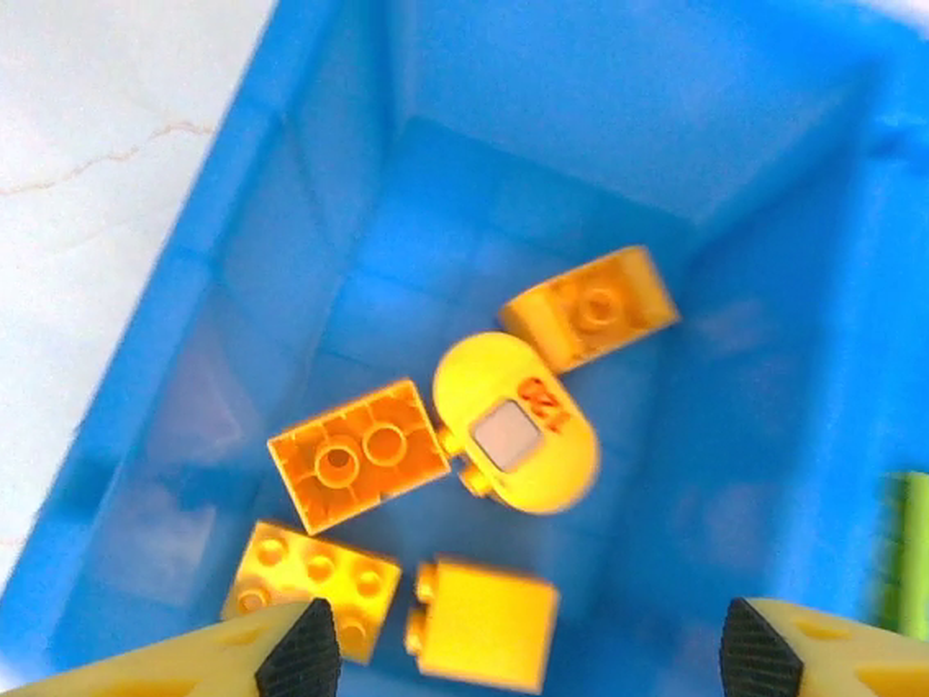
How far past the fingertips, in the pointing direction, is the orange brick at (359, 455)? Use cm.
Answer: about 10 centimetres
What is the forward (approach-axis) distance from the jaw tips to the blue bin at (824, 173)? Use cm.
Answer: about 12 centimetres
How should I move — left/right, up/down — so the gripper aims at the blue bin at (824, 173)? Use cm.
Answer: right 8 centimetres, up 5 centimetres
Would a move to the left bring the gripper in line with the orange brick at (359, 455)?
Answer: yep
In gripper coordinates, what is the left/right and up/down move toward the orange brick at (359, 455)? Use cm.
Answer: left 5 centimetres, down 3 centimetres
